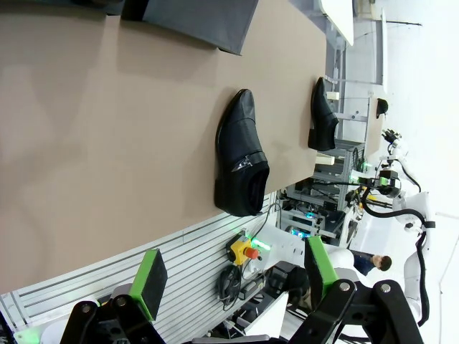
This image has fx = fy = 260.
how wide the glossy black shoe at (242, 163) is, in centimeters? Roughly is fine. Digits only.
10
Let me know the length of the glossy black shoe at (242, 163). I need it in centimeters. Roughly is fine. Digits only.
27
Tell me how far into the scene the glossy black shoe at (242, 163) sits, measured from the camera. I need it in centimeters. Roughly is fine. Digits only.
51
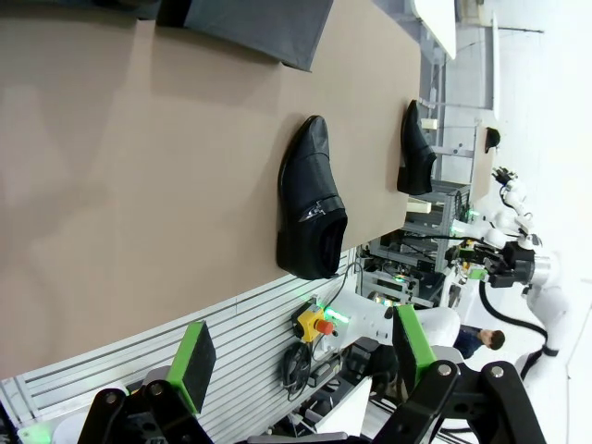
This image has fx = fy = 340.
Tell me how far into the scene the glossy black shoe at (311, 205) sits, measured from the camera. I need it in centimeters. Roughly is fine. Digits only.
51
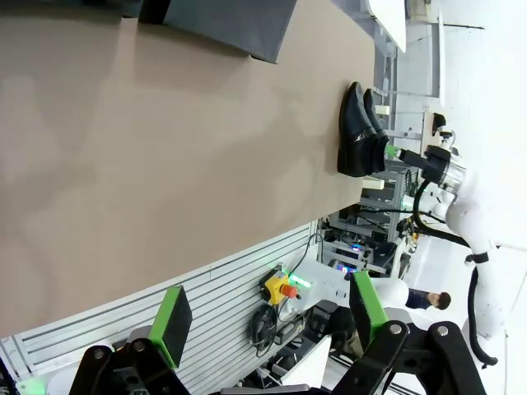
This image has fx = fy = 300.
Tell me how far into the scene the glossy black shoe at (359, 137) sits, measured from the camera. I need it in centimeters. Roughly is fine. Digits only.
78
